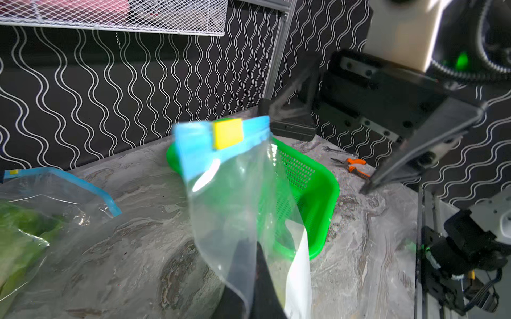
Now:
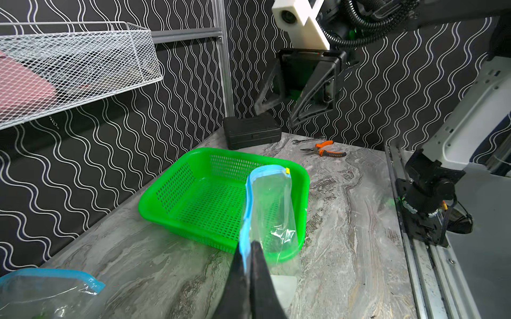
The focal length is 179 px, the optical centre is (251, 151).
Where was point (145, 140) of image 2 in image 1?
[184, 92]
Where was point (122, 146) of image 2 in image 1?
[163, 89]
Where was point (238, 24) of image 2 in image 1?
[309, 5]
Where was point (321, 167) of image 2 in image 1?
[347, 183]
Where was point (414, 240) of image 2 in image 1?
[428, 294]
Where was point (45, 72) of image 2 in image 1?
out of view
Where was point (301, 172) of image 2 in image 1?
[331, 181]
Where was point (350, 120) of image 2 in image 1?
[392, 148]
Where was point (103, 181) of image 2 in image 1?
[137, 116]
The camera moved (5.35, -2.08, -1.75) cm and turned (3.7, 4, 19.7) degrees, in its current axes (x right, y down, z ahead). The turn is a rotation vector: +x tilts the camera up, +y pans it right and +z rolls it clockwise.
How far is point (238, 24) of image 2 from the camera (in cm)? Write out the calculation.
Match in image 1: (309, 5)
Lens distortion: small, but non-square pixels can throw off triangulation
Depth: about 76.7 cm
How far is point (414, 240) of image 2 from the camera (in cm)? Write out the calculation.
Match in image 1: (428, 294)
Lens distortion: small, but non-square pixels can throw off triangulation
Depth: about 40.7 cm
